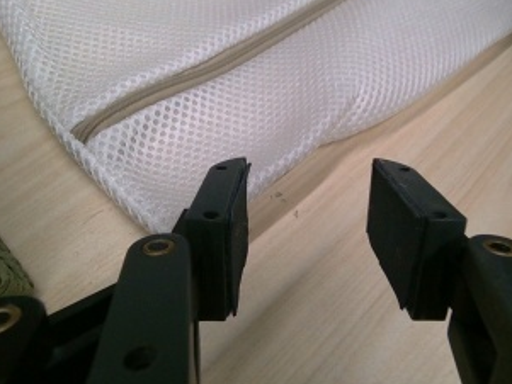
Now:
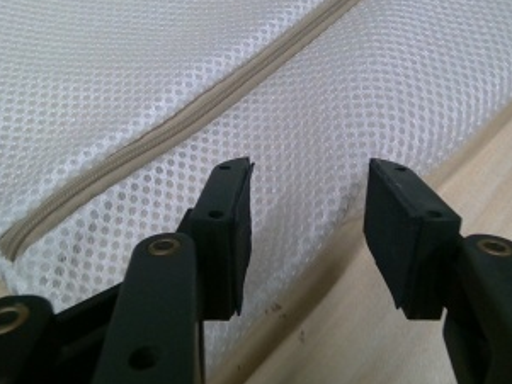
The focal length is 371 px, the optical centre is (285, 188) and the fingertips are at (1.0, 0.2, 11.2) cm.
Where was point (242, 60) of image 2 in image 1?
[259, 29]
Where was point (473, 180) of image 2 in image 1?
[422, 128]
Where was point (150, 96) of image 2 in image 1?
[190, 43]
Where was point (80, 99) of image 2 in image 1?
[134, 41]
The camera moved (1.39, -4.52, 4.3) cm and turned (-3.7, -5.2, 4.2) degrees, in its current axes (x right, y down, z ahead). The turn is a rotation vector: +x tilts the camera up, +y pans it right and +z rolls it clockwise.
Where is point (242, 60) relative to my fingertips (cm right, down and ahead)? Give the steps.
In image 1: (259, 29)
Lens distortion: small
With the camera's turn undone = (259, 29) rotated by (3.7, 5.2, -4.2) degrees = (280, 2)
Shift in y = 2 - 60 = -58 px
Pixels from centre = 2 - 188 = -186 px
Depth = (focal length · move down - pixels from centre · move ahead) / shift = (371 · (-4.52) - (-186) · 4.3) / (-58) = (-1676.92 - (-799.8)) / (-58) = -877.12 / (-58) = 15.1 cm
Right of the camera = (x - centre x) · depth / focal length = (242 - 285) · 15.1 / 371 = -1.8 cm
Down from the camera = (y - centre y) · depth / focal length = (60 - 188) · 15.1 / 371 = -5.2 cm
Offset = (right, down, depth) - fingertips = (-1.8, -5.2, 15.1) - (1.0, 0.2, 11.2) = (-2.8, -5.4, 3.9) cm
Would closing now pinch that exact spot? no
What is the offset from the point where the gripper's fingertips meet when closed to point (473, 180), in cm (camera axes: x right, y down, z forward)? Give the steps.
In image 1: (422, 128)
Lens distortion: small
With the camera's turn undone = (422, 128) rotated by (3.7, 5.2, -4.2) degrees = (458, 89)
Shift in y = 89 - 180 = -91 px
Pixels from centre = 89 - 188 = -99 px
Depth = (focal length · move down - pixels from centre · move ahead) / shift = (371 · (-4.52) - (-99) · 4.3) / (-91) = (-1676.92 - (-425.7)) / (-91) = -1251.22 / (-91) = 13.7 cm
Right of the camera = (x - centre x) · depth / focal length = (473 - 285) · 13.7 / 371 = 6.9 cm
Down from the camera = (y - centre y) · depth / focal length = (180 - 188) · 13.7 / 371 = -0.3 cm
Offset = (right, down, depth) - fingertips = (6.9, -0.3, 13.7) - (1.0, 0.2, 11.2) = (5.9, -0.5, 2.5) cm
Would closing now pinch that exact spot? no
